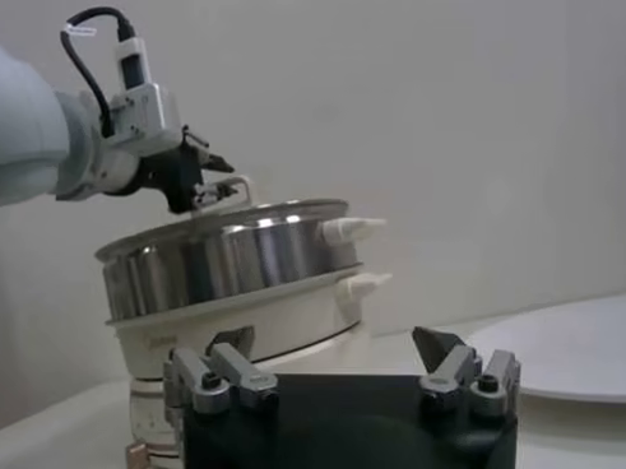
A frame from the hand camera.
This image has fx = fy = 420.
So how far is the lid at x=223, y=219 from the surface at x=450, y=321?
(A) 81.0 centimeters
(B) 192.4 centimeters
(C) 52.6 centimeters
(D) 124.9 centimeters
(C) 52.6 centimeters
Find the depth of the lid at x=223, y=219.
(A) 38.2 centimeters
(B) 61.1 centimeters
(A) 38.2 centimeters
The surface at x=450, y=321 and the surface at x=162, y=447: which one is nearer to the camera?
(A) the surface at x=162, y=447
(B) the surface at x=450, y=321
(A) the surface at x=162, y=447
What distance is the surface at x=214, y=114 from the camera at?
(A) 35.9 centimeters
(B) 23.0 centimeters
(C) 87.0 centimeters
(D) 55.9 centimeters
(C) 87.0 centimeters
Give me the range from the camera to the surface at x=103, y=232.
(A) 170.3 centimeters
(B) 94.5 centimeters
(B) 94.5 centimeters
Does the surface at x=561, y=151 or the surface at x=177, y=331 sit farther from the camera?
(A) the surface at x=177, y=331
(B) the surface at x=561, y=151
(B) the surface at x=561, y=151
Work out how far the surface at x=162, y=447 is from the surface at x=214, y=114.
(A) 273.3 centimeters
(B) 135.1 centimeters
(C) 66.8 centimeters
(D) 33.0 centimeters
(C) 66.8 centimeters
